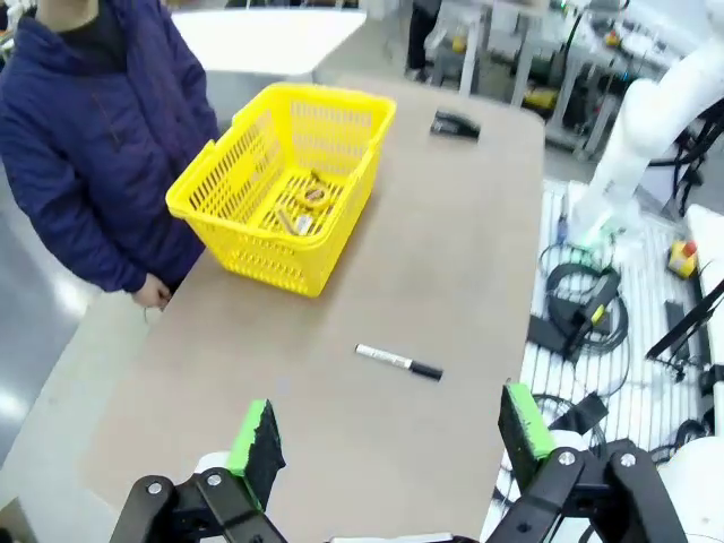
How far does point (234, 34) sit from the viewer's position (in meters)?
1.386

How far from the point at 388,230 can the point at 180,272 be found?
1.712 feet

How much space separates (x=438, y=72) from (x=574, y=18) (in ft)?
3.258

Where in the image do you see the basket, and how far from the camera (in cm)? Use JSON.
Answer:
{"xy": [265, 255], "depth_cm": 57.7}

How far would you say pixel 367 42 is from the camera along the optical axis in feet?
10.636

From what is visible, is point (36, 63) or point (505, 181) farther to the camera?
point (505, 181)

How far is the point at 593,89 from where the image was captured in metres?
2.158

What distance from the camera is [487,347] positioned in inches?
24.63

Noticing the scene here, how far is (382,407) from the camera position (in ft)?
1.876

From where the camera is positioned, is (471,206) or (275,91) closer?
(275,91)

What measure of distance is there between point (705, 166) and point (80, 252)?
149.48 inches

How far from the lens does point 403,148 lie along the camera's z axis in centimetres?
90.3

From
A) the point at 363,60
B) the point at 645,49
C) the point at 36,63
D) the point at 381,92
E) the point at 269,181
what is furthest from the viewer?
the point at 363,60

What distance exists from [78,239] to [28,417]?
137.4 cm

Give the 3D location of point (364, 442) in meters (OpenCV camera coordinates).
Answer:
(0.006, 0.235, 0.542)

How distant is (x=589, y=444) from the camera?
0.627 meters

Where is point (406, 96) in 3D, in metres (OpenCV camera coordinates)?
(0.125, -0.484, 1.035)

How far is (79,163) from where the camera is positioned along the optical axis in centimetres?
61.6
